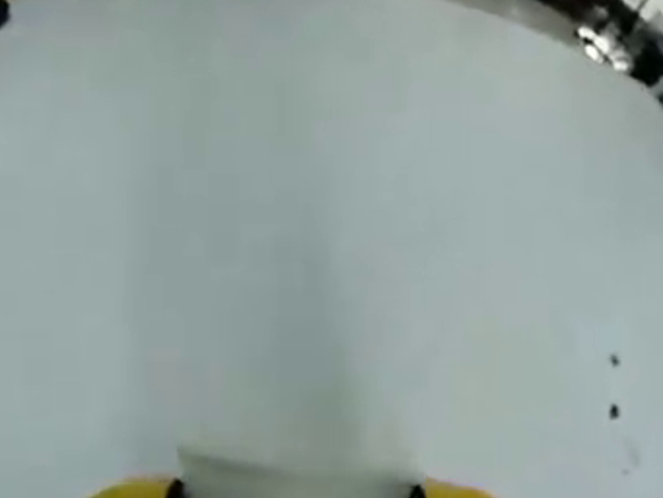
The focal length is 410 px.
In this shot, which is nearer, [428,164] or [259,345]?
[259,345]

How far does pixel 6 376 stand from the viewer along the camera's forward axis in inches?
5.08

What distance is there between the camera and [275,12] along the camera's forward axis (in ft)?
1.118

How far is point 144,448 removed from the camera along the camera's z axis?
0.132 m

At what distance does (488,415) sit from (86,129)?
0.273 meters

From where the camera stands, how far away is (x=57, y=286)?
15.7 centimetres

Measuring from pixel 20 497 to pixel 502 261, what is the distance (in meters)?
0.268

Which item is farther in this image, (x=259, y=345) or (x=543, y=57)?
(x=543, y=57)

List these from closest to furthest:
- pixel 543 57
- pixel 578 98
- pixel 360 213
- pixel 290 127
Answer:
pixel 360 213 < pixel 290 127 < pixel 578 98 < pixel 543 57

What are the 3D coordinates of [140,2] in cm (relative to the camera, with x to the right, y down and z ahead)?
(-17.4, -24.7, 32.0)

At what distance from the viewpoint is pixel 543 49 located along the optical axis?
49.2 cm

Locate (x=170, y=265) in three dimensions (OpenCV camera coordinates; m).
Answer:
(-0.073, 0.006, 0.177)

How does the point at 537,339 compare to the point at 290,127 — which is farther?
the point at 290,127

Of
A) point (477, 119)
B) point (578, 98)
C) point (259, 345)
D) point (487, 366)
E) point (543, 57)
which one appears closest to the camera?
point (259, 345)

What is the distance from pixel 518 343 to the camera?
0.200 m

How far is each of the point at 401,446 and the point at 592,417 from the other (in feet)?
0.409

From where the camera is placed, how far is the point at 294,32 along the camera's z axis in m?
0.323

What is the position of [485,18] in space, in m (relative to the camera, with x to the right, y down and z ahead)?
(0.219, -0.326, 0.486)

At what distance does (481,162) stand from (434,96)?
73 mm

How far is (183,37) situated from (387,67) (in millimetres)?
166

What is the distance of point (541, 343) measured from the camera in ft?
0.671

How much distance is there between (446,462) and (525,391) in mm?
60

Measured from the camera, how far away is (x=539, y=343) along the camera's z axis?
0.670 ft
